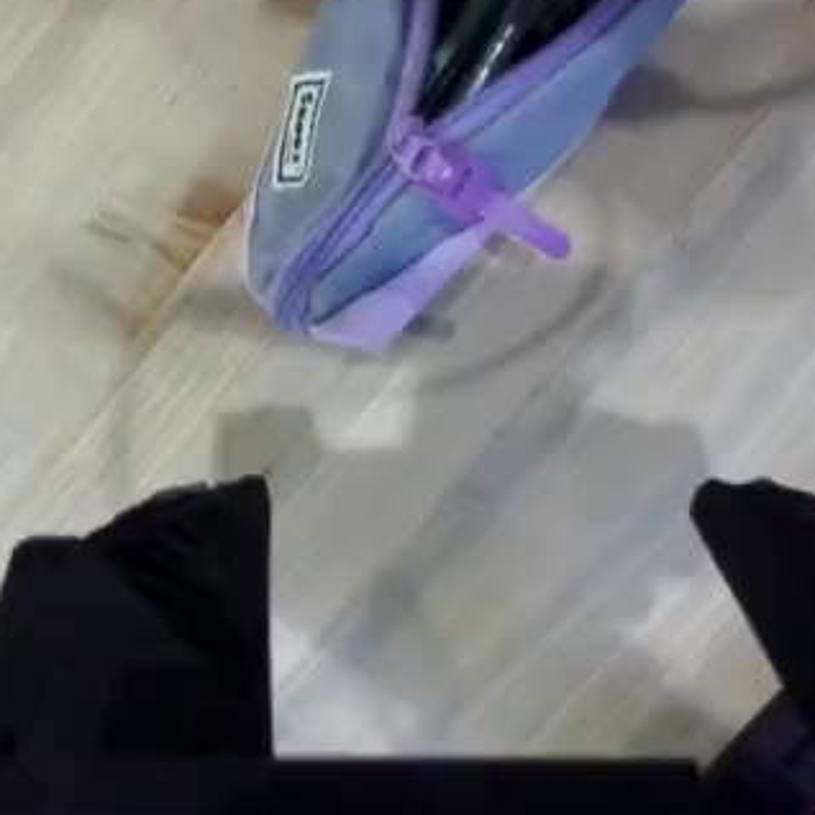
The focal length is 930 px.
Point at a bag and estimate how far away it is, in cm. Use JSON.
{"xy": [395, 175], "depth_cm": 28.0}
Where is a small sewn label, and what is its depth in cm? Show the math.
Position in the image: (298, 131)
Opposite edges: (287, 188), (312, 72)
Size in the image = sqrt((312 - 287)^2 + (188 - 72)^2) = 119 px
Actual size: about 4.0 cm
Distance = focal length * actual size / size in the image = 930 * 4.0 / 119 = 31.3 cm
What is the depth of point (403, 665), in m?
0.385
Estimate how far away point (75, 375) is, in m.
0.389
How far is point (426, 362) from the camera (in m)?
0.374
